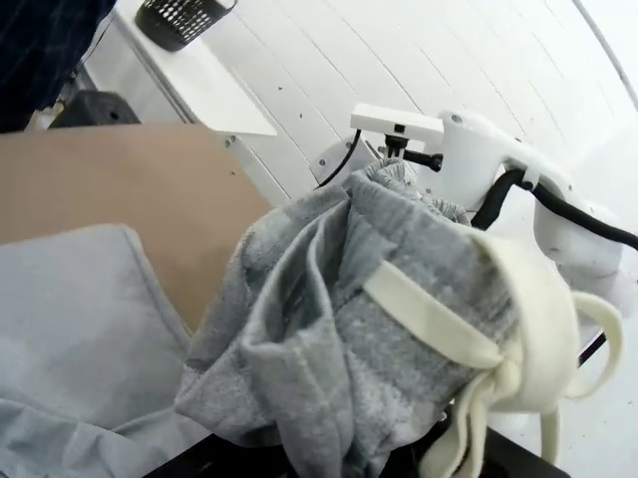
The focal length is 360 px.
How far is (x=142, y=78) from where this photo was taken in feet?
4.700

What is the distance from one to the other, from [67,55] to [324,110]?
132.1cm

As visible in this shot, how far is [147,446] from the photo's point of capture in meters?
0.237

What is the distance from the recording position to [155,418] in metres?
0.262

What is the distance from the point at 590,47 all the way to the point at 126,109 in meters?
2.045

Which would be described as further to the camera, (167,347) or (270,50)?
(270,50)

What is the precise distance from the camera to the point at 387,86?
1.474 meters

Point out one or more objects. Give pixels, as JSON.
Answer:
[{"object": "drawstring knot", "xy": [518, 363]}, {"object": "bunched waistband", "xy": [413, 236]}]

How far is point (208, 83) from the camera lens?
3.105 feet

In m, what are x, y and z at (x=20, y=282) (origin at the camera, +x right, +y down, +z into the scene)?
(-0.245, 0.032, 0.223)

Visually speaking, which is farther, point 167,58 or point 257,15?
point 257,15

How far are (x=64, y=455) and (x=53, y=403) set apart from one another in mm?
40

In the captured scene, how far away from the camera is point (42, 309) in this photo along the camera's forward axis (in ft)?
0.756

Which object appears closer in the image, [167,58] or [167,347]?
[167,347]

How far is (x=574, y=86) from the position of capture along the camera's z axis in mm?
1320

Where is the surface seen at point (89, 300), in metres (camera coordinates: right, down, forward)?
(-0.207, 0.052, 0.279)

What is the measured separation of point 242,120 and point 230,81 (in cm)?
27.1

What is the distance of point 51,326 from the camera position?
0.754 ft
